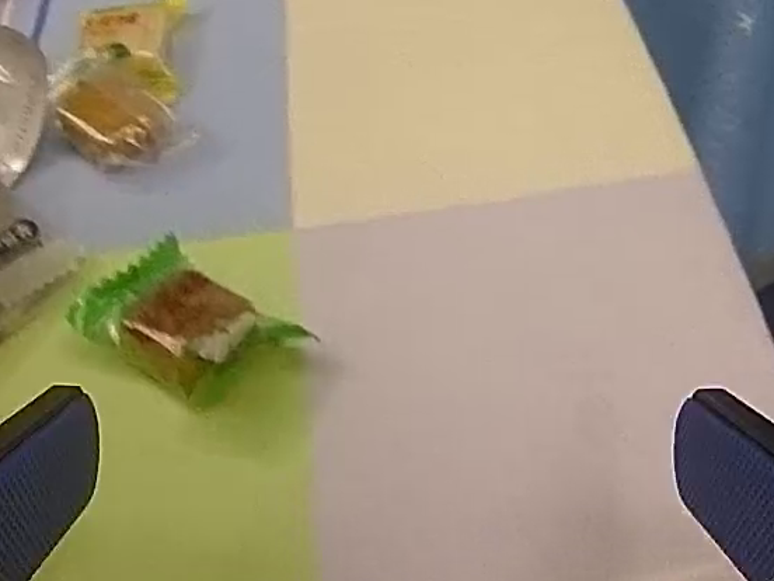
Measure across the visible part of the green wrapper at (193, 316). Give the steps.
Real size ≈ 2.3 cm
Edge pixels: (152, 376), (217, 283)
Apparent size = √((217 - 152)² + (376 - 283)²) = 113 px
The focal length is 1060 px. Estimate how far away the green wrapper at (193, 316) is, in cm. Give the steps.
Distance from the camera = focal length · real size / apparent size = 1060 · 2.3 / 113 = 21.6 cm
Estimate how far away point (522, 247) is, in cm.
23.2
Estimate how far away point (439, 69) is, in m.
0.282
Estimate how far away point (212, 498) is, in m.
0.187
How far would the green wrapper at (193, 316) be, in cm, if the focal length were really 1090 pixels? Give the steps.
Distance from the camera = focal length · real size / apparent size = 1090 · 2.3 / 113 = 22.2 cm
